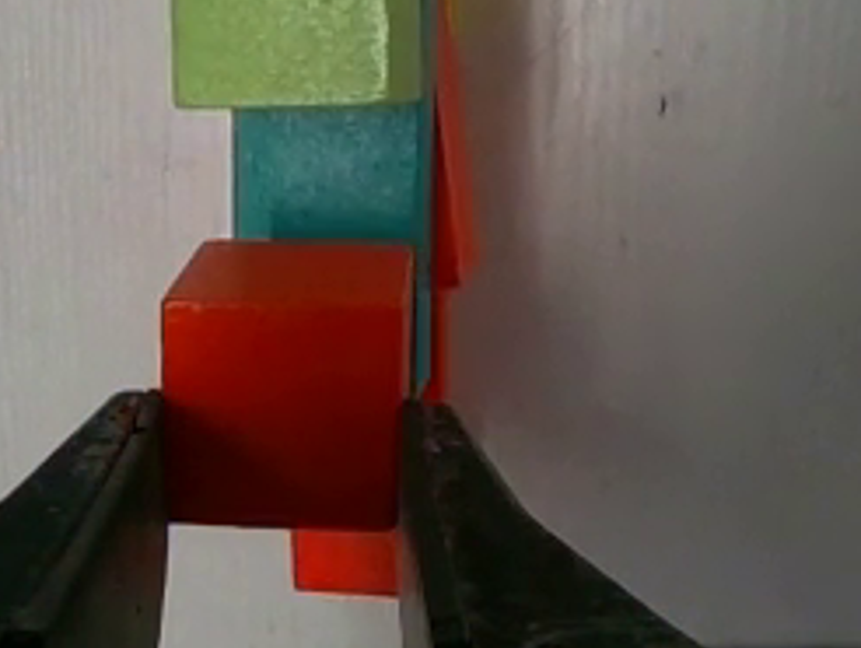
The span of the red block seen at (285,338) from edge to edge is 2.6 cm.
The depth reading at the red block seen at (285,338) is 14.3 cm.
